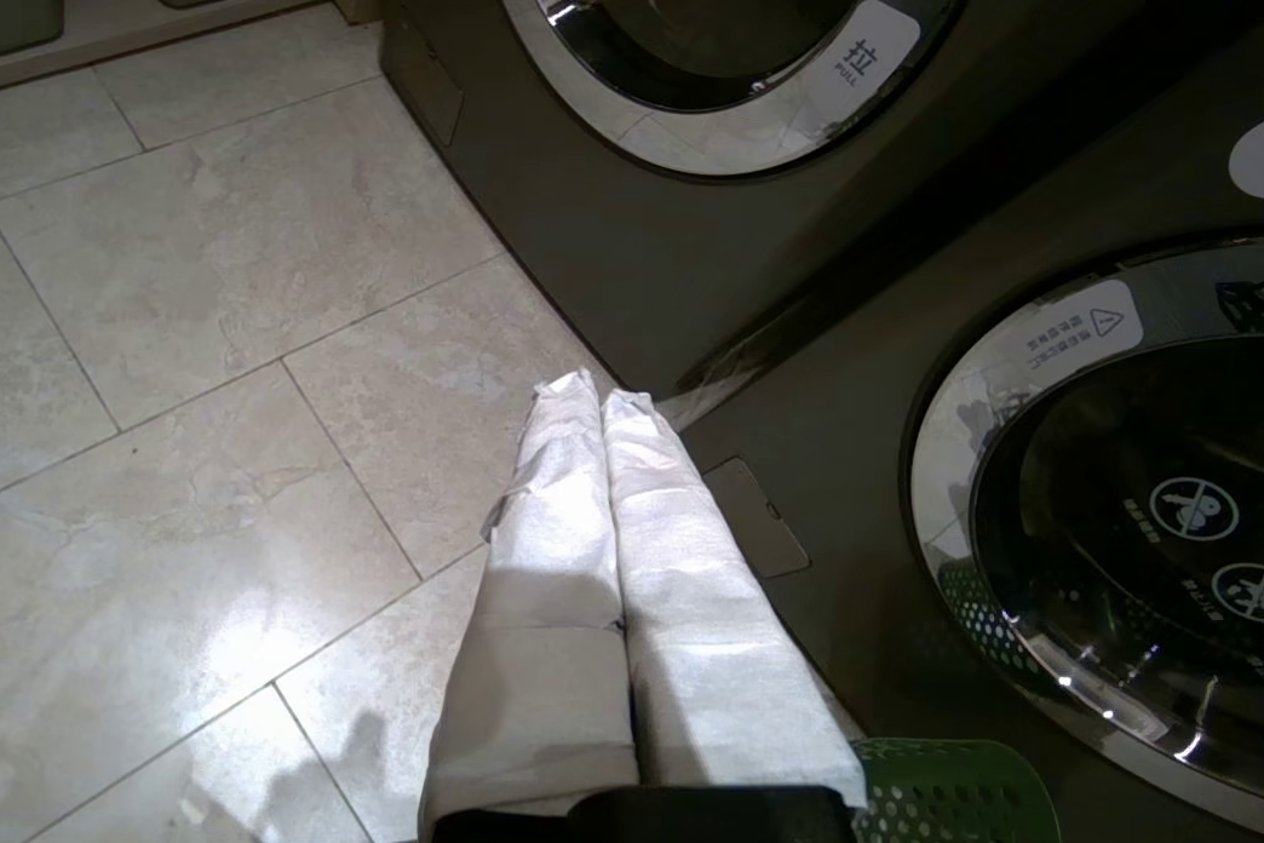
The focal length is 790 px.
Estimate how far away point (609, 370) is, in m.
1.13
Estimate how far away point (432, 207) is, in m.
1.14
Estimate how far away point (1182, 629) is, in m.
0.67
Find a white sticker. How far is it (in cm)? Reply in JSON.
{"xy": [1082, 328], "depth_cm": 59.6}
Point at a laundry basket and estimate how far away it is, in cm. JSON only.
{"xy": [958, 795], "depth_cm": 84.6}
